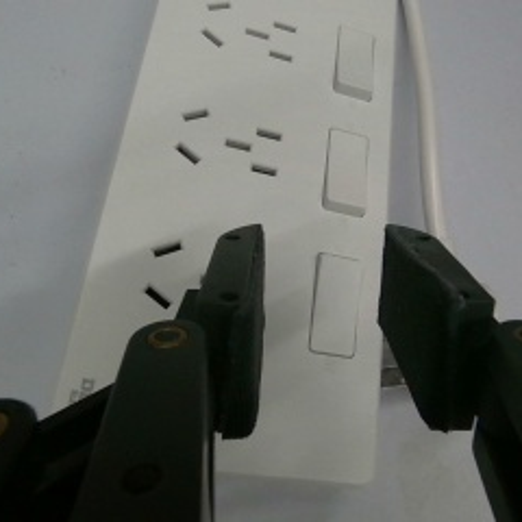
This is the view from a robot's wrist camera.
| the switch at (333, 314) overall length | 3 centimeters. |
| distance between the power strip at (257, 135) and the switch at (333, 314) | 6 centimeters. |
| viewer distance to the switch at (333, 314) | 14 centimeters. |
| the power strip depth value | 15 centimeters. |
